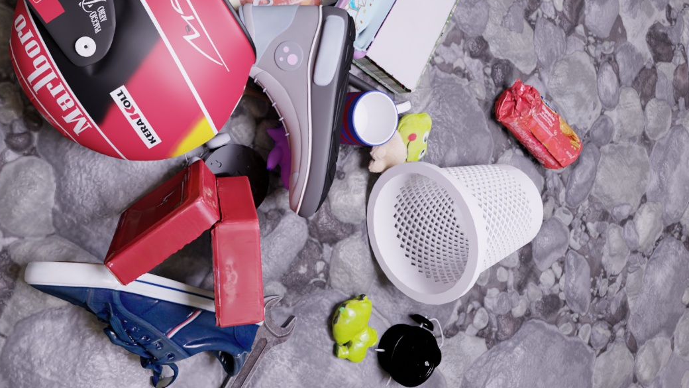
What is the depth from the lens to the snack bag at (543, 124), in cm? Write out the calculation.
Edges: (503, 91), (574, 161)
Actual span across the view ~ 16.6 cm
Span in pixels = sqrt((574 - 503)**2 + (161 - 91)**2) = 100 px
Focal length ~ 610 px
Depth = focal length * actual span / span in pixels = 610 * 16.6 / 100 = 101.3 cm
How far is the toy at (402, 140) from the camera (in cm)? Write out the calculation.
Edges: (427, 113), (371, 172)
Actual span across the view ~ 11.8 cm
Span in pixels = sqrt((427 - 371)**2 + (172 - 113)**2) = 81 px
Depth = focal length * actual span / span in pixels = 610 * 11.8 / 81 = 88.9 cm
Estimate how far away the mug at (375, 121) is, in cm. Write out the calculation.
Edges: (343, 108), (410, 108)
Actual span across the view ~ 9.3 cm
Span in pixels = 410 - 343 = 67 px
Depth = focal length * actual span / span in pixels = 610 * 9.3 / 67 = 84.7 cm
